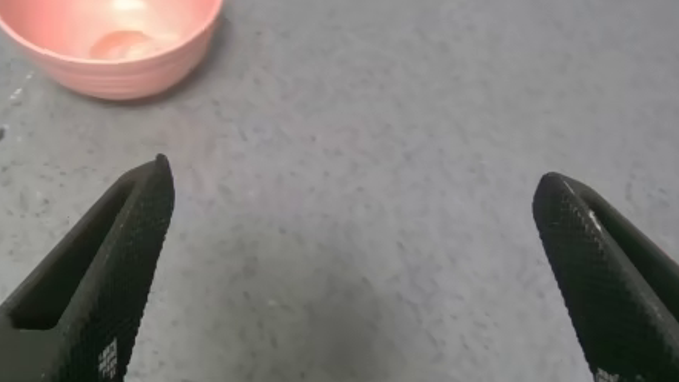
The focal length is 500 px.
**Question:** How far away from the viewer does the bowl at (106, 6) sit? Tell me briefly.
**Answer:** Close to 38.4 centimeters.

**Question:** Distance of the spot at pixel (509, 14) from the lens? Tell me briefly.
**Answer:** 50.9 centimeters.

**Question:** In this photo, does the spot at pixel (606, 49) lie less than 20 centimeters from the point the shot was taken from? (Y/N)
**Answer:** N.

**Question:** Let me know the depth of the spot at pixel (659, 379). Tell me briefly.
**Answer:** That's 8.0 centimeters.

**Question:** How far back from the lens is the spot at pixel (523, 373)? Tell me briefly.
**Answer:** I'd say 31.3 centimeters.

